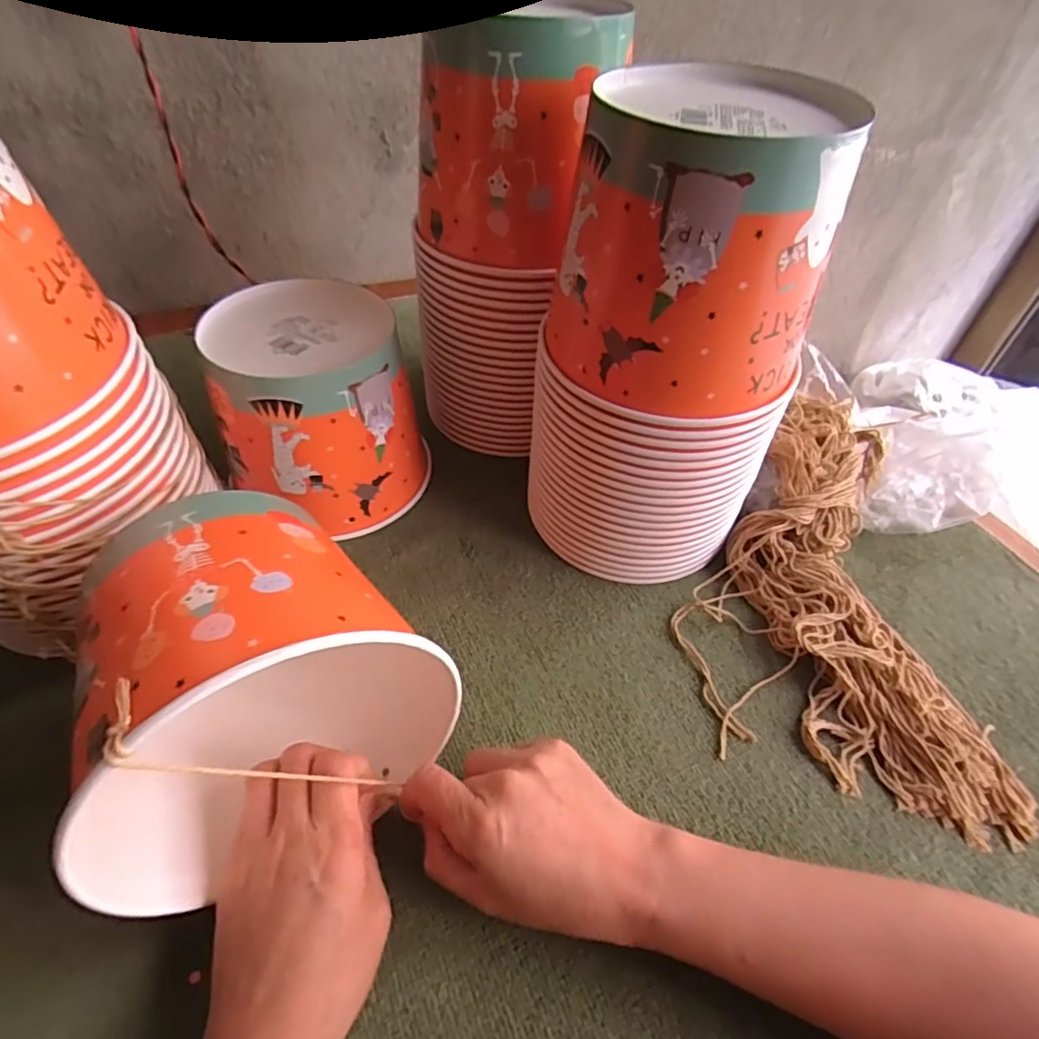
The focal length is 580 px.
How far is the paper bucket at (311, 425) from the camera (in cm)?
44.4
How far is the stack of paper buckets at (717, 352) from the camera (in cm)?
37.1
